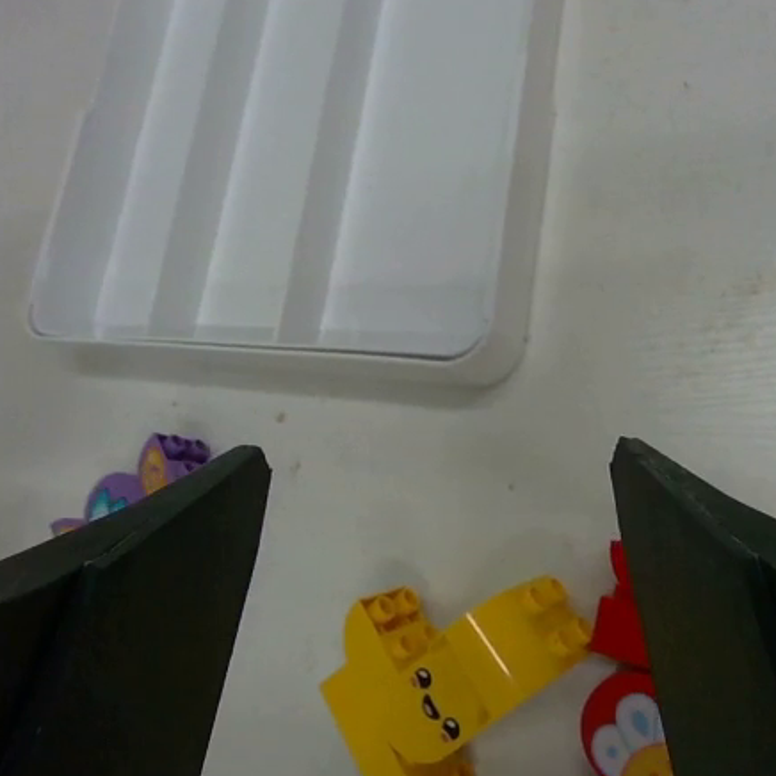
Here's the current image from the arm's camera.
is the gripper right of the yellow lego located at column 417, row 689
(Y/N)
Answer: Y
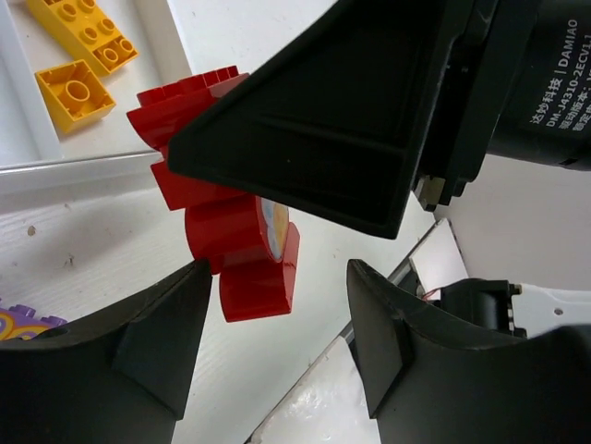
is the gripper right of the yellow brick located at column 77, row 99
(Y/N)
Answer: Y
